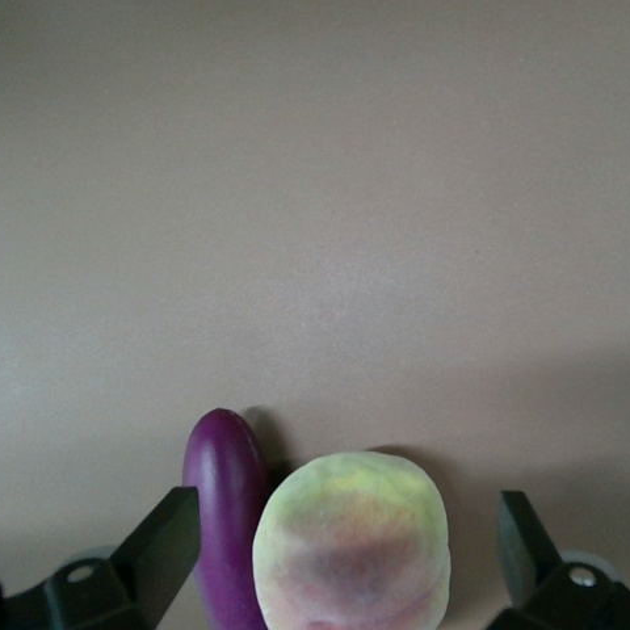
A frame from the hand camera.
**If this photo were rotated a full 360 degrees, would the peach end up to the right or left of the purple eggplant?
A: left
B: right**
B

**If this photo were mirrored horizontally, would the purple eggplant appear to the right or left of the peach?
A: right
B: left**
A

